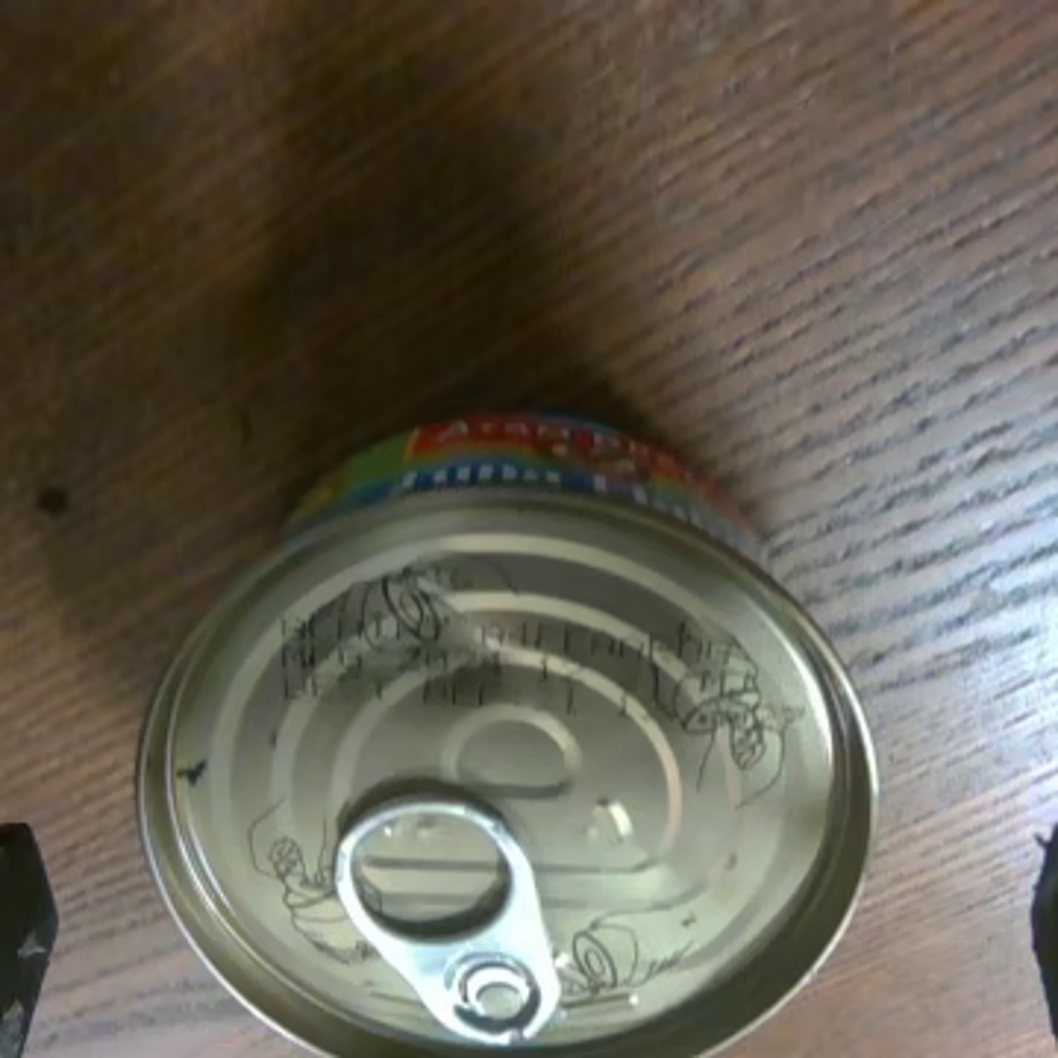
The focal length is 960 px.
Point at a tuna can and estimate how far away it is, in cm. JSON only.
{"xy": [509, 777], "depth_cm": 10.0}
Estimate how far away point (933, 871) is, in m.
0.14
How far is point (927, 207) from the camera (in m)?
0.11
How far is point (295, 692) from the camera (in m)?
0.10
